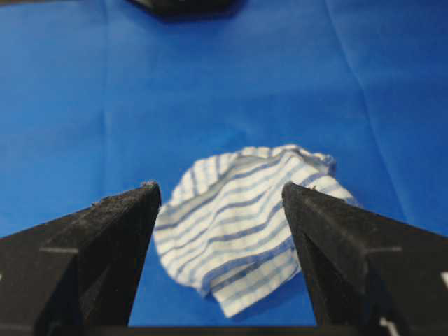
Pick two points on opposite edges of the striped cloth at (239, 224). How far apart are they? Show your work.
Actual size ≈ 14.6 cm
Opposite edges: (191, 285), (301, 147)
Apparent size = √((301 − 191)² + (285 − 147)²) = 176 px
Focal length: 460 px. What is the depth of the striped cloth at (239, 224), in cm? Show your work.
Distance from the camera = focal length × actual size / apparent size = 460 × 14.6 / 176 = 38.2 cm
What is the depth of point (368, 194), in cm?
43.1
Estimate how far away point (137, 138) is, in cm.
47.8
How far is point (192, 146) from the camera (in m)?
0.469
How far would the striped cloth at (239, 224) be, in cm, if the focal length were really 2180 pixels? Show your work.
Distance from the camera = focal length × actual size / apparent size = 2180 × 14.6 / 176 = 180.8 cm
